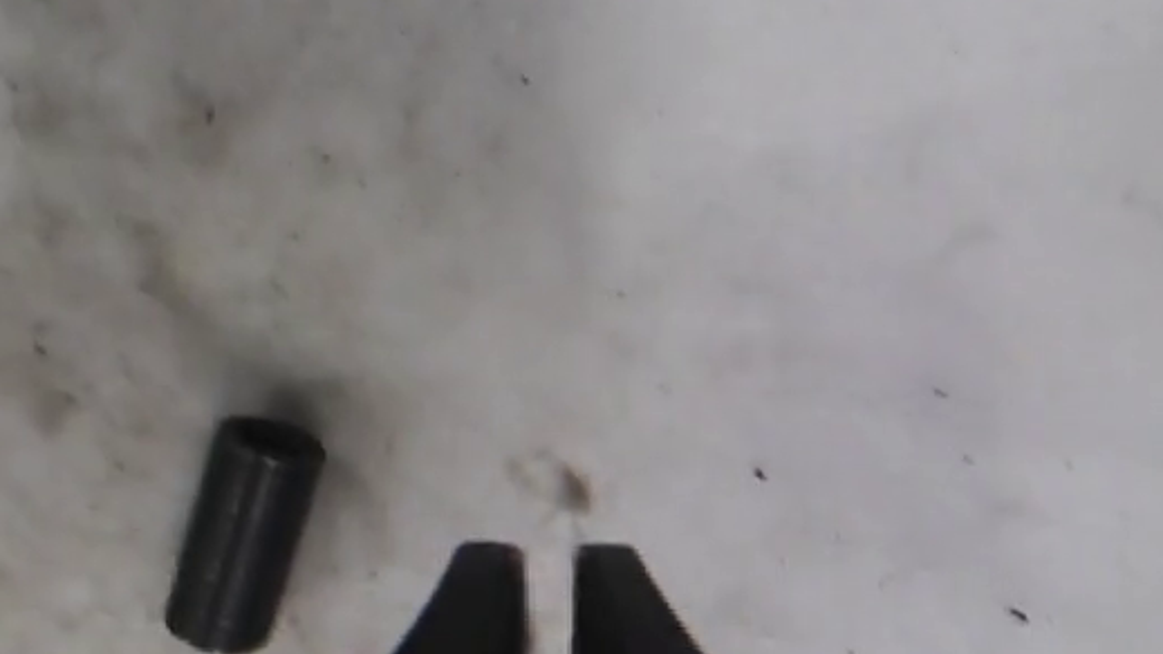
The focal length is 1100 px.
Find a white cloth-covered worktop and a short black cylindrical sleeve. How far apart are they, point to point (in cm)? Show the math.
White cloth-covered worktop: at (861, 153), depth: about 17.6 cm
Short black cylindrical sleeve: at (247, 531), depth: about 17.6 cm
Gap in the image plane: about 11.4 cm
Depth gap = 17.6 - 17.6 = 0.0 cm
Straight-line distance = sqrt(gap in the image plane^2 + depth gap^2) = sqrt(11.4^2 + 0.0^2) = 11.4 cm
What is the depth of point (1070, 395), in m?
0.180
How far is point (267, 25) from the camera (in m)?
0.178
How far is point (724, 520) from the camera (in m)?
0.186
